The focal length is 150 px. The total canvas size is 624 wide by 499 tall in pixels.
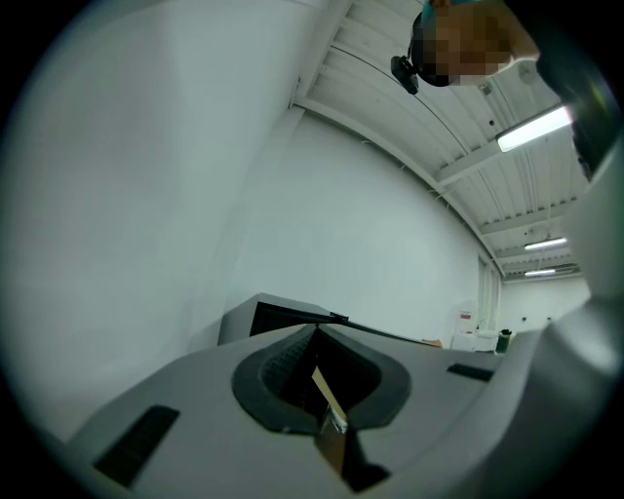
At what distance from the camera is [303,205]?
3.365 feet

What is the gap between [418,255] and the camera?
1382 mm

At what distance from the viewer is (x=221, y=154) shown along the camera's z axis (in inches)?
20.65

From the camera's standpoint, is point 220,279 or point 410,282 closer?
point 220,279

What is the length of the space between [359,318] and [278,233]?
2.815ft

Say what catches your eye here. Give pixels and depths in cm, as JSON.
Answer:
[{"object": "fridge", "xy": [277, 317], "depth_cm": 54.5}]

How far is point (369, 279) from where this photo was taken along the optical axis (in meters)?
1.111

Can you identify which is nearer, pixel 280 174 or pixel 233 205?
pixel 233 205

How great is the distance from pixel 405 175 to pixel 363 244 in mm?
1222

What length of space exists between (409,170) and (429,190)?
0.457 metres

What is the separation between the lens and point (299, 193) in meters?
1.032

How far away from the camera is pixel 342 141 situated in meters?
1.287

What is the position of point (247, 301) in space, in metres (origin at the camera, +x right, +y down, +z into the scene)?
(-0.392, 0.310, 0.800)

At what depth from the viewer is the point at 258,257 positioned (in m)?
0.871

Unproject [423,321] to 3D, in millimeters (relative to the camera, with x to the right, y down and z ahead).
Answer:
(1197, 782, 1287)

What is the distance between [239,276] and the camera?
81.3 centimetres

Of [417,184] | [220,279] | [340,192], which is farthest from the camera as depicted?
[417,184]

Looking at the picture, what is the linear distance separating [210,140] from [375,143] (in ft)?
5.536
